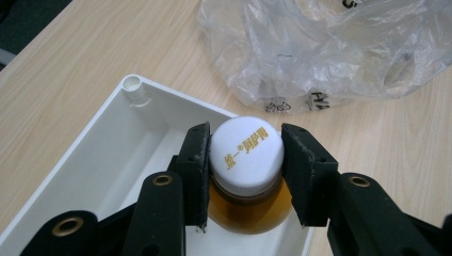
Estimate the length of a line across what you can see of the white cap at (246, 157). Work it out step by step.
Real size ~ 3.3 cm
Edges: (246, 116), (246, 195)
Size in pixels = 195 - 116 = 79 px
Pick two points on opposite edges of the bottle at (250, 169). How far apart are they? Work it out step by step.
Real size ~ 5.1 cm
Edges: (250, 116), (250, 233)
Size in pixels = 233 - 116 = 117 px
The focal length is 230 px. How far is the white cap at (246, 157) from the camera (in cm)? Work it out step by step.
Distance from the camera = focal length * real size / size in pixels = 230 * 3.3 / 79 = 9.6 cm
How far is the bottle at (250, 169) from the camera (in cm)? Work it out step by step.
Distance from the camera = focal length * real size / size in pixels = 230 * 5.1 / 117 = 10.0 cm
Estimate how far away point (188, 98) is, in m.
0.20
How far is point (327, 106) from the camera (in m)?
0.28
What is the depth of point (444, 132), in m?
0.27
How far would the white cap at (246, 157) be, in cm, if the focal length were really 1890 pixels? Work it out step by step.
Distance from the camera = focal length * real size / size in pixels = 1890 * 3.3 / 79 = 78.9 cm
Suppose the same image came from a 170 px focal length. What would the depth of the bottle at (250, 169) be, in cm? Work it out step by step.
Distance from the camera = focal length * real size / size in pixels = 170 * 5.1 / 117 = 7.4 cm
